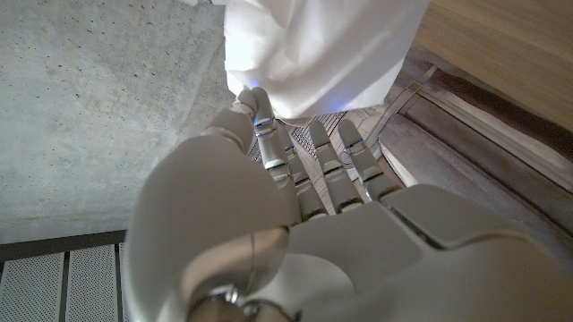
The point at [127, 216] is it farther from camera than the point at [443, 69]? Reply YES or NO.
YES

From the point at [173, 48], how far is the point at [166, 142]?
41.3 cm

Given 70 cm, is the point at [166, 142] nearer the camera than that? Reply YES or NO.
NO

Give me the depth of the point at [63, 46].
58.9 cm

